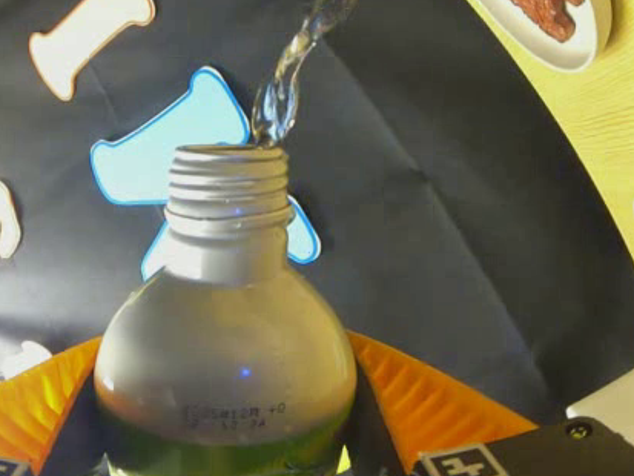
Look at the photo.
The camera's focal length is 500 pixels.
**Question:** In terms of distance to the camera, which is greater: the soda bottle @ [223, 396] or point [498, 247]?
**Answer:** point [498, 247]

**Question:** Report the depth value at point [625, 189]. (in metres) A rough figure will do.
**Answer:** 0.38

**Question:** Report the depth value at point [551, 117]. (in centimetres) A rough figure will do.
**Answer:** 52

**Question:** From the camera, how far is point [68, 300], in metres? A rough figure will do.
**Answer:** 0.83

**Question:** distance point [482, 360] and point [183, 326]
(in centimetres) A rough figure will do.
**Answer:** 58

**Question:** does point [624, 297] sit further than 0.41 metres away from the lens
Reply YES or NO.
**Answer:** YES

